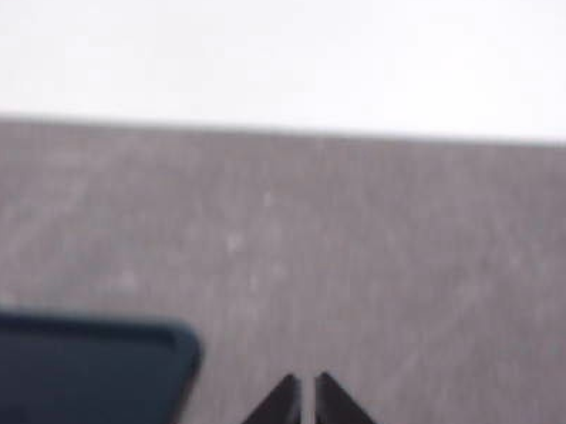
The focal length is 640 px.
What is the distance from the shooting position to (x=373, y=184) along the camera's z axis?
59.1 cm

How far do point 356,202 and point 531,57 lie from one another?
0.27 m

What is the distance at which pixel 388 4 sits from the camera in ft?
2.15

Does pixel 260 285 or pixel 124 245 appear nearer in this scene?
pixel 260 285

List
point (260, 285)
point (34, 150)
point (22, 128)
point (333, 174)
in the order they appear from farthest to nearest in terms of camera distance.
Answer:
1. point (22, 128)
2. point (34, 150)
3. point (333, 174)
4. point (260, 285)

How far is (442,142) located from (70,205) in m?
0.39

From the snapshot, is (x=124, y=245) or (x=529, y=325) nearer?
(x=529, y=325)

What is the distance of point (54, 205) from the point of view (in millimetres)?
537

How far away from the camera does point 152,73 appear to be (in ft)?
2.32

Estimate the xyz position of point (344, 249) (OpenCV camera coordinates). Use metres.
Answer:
(0.046, 0.028, 0.478)

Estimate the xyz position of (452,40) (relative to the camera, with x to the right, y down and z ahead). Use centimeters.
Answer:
(17.5, -17.6, 66.4)

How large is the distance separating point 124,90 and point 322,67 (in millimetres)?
218

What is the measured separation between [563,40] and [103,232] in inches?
19.27

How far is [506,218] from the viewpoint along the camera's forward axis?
53.2cm

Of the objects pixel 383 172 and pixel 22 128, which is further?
pixel 22 128

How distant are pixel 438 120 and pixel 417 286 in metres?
0.32

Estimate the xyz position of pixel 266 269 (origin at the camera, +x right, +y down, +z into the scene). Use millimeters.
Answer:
(-11, 40, 450)

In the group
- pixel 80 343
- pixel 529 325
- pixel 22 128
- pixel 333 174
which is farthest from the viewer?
pixel 22 128

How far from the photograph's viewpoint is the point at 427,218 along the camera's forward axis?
52.9 cm

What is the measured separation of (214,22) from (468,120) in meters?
0.29

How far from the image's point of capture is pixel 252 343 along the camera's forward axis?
0.37 m

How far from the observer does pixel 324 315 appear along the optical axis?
1.310ft

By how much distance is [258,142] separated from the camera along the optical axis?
0.69 metres
